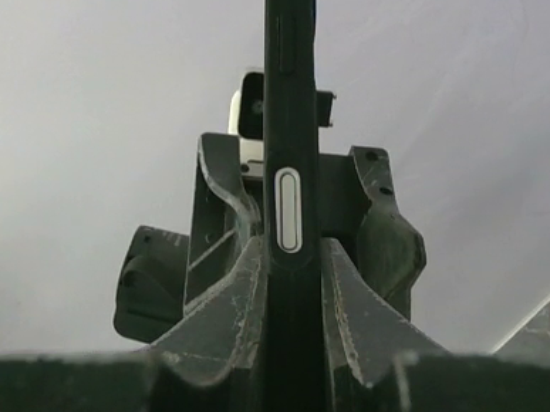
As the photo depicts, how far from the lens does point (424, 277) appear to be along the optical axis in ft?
2.12

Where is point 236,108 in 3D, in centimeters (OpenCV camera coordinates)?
(-2.3, -6.0, 33.9)

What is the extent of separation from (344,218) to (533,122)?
0.38 m

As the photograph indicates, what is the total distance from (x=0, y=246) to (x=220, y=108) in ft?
1.06

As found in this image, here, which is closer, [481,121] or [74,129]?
[481,121]

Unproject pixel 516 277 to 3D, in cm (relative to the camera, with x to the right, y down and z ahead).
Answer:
(27.8, 8.3, 62.9)

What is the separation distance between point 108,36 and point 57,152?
148 mm

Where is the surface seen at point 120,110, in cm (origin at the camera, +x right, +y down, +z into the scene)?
(-17.0, -10.6, 61.7)

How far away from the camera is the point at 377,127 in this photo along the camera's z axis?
595 millimetres

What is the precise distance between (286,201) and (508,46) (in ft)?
1.71

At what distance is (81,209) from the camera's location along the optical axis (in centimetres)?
66.3

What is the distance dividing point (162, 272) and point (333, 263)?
24.5cm

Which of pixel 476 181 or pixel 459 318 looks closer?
pixel 476 181

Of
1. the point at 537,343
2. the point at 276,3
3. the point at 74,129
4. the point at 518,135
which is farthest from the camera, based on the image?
the point at 74,129

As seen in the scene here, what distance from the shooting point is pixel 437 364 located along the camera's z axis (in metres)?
0.03

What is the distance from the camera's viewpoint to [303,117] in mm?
122

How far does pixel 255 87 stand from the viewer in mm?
326

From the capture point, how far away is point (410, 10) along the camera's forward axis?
1.809ft

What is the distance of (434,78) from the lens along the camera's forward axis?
57.0 centimetres

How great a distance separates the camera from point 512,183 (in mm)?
595

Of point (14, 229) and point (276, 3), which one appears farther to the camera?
point (14, 229)

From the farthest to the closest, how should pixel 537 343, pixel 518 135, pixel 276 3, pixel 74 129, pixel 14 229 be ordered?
pixel 14 229 > pixel 74 129 > pixel 518 135 > pixel 537 343 > pixel 276 3

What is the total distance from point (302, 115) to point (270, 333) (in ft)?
0.17
